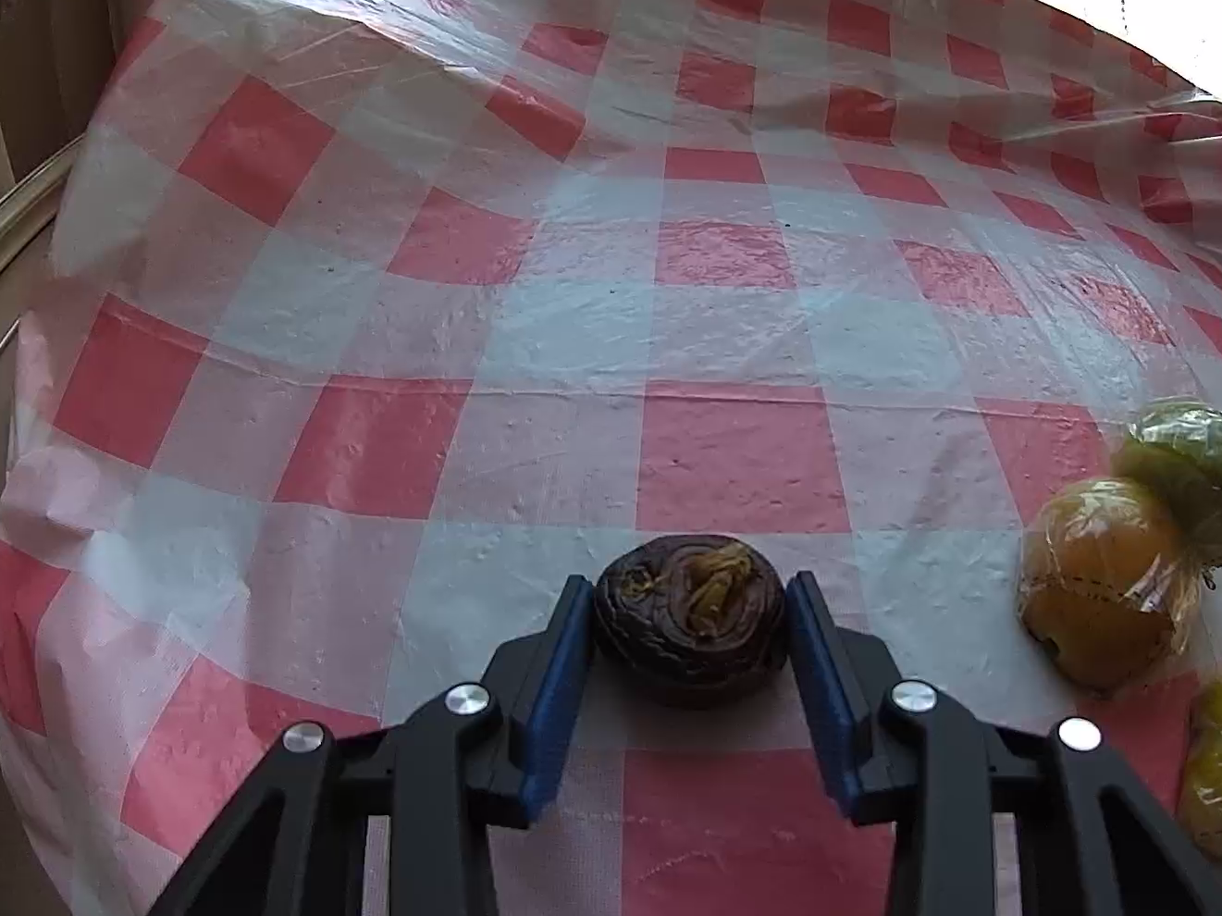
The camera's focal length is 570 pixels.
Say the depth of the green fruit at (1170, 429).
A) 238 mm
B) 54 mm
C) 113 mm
C
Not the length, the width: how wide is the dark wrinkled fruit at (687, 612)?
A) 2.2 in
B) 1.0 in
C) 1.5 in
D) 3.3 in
C
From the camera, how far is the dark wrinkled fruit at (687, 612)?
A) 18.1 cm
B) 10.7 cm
B
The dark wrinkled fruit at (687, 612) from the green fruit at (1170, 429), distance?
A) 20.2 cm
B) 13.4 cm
B
